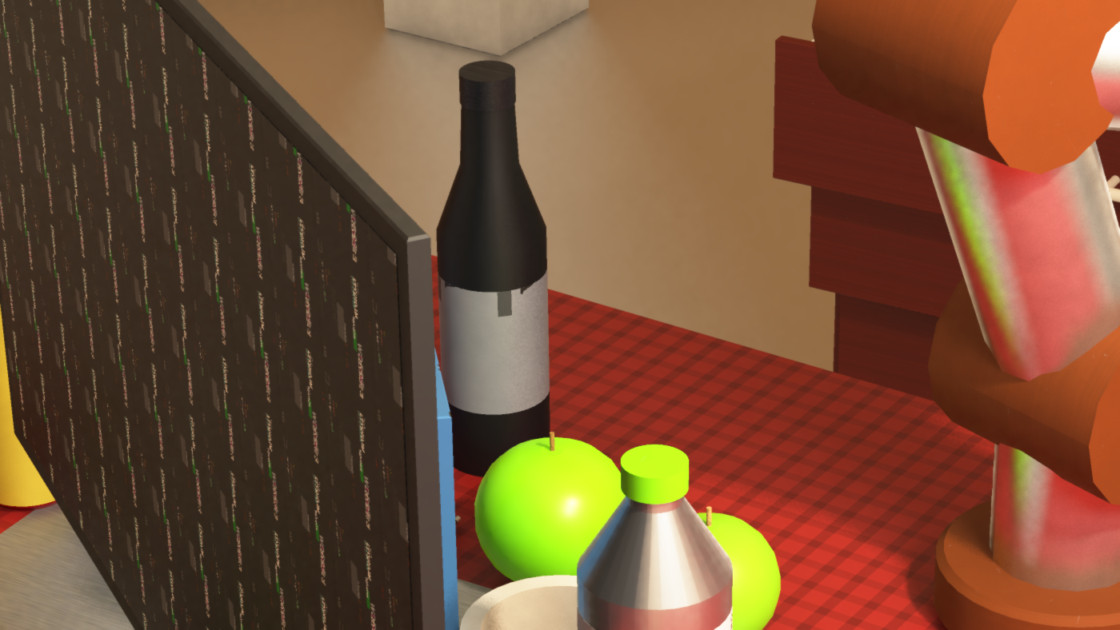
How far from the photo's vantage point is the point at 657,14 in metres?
4.886

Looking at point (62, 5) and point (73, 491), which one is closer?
point (62, 5)

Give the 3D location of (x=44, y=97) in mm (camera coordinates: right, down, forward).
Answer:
(-232, -98, 1378)

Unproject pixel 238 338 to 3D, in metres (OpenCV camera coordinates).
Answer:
(-0.122, 0.009, 1.159)

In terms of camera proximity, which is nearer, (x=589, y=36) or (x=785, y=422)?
(x=785, y=422)

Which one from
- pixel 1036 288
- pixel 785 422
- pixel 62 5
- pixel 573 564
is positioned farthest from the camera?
pixel 785 422

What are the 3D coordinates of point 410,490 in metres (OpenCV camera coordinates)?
(-0.049, 0.058, 1.005)

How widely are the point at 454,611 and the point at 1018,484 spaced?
285 mm

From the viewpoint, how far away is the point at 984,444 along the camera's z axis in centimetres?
172.7

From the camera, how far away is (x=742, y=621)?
1.508 m

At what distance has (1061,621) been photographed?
150.1 centimetres

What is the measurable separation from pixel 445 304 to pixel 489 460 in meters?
0.093

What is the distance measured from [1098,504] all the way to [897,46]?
0.288 m

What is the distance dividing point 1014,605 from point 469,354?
339 millimetres

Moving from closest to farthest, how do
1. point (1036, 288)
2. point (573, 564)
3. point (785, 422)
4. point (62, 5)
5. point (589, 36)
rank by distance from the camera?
1. point (62, 5)
2. point (1036, 288)
3. point (573, 564)
4. point (785, 422)
5. point (589, 36)

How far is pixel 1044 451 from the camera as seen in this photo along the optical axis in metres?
1.476

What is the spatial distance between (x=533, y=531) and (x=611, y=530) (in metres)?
0.198

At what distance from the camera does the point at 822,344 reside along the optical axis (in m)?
3.860

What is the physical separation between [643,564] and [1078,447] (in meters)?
0.240

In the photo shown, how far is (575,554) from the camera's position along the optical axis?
5.100ft

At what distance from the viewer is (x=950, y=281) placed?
289.5cm

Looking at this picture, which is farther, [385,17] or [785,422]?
[385,17]

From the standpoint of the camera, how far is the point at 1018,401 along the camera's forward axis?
4.840 ft
